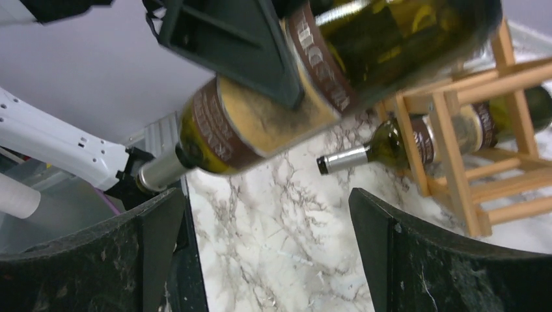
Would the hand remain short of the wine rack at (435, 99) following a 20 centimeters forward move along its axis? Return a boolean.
False
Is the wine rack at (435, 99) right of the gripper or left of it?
right
